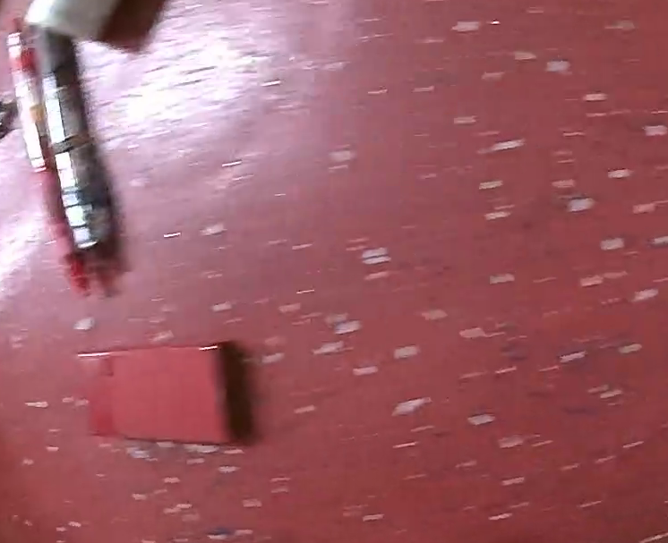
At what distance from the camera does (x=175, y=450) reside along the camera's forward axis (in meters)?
0.186

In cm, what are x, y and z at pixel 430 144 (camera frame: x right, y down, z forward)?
(2.5, -3.5, 14.7)

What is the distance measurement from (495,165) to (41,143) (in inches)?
6.51

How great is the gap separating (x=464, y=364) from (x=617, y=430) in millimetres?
48

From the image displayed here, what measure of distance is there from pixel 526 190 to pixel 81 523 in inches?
8.73

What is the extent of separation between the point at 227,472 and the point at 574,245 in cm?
13.2

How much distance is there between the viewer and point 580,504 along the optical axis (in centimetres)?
13.8

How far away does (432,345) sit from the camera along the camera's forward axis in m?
0.150

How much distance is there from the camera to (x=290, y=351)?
0.543ft

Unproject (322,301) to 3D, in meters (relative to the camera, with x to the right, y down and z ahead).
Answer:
(-0.003, 0.008, 0.161)

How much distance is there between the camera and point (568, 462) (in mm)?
139

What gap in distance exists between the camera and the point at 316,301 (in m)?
0.162

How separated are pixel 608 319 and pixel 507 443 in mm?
45

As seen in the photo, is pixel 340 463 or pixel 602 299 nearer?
pixel 602 299

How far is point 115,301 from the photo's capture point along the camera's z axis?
18.9 cm

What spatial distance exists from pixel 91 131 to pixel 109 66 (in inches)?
0.96

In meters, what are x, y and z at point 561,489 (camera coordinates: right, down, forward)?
(0.065, 0.062, 0.140)

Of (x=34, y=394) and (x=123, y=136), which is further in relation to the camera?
(x=34, y=394)

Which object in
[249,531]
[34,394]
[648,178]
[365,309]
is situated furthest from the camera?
[34,394]

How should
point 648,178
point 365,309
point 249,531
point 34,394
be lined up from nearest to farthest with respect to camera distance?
point 648,178, point 365,309, point 249,531, point 34,394

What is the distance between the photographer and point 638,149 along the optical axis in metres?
0.127

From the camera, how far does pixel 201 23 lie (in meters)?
0.170

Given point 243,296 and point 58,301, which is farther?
point 58,301
